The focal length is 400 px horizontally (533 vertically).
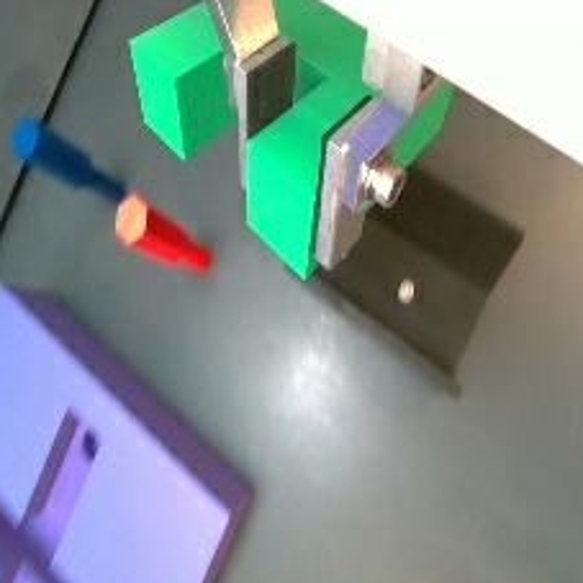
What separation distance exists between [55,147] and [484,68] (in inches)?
11.06

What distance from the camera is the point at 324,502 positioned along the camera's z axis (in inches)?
11.54

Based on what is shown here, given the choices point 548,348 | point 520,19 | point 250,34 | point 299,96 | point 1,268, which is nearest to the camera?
point 520,19

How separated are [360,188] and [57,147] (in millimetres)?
243

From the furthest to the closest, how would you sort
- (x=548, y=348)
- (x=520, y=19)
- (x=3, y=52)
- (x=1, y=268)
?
(x=1, y=268) → (x=3, y=52) → (x=548, y=348) → (x=520, y=19)

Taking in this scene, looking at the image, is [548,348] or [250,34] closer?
[250,34]

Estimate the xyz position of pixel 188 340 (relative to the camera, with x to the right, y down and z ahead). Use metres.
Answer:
(-0.084, 0.030, 0.325)

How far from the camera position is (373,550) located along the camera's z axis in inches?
11.17

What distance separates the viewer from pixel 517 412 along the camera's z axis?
0.896 ft

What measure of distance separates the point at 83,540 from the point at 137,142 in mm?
243

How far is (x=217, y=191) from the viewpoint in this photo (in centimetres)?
33.1

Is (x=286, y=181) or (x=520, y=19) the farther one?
(x=286, y=181)

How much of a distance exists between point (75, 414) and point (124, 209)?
137 millimetres

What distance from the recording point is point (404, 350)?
24.6cm

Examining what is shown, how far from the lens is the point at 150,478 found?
26.5 centimetres

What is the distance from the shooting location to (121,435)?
0.890 ft

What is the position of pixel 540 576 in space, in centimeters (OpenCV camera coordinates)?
(15.8, 13.6, 26.3)

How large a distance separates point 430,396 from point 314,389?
81 mm

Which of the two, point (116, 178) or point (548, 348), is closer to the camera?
point (548, 348)

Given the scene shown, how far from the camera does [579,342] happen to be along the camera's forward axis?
10.60 inches

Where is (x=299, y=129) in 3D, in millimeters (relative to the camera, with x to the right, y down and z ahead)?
(3, -44, 145)

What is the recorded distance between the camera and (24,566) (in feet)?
0.99

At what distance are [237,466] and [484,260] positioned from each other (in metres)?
0.21
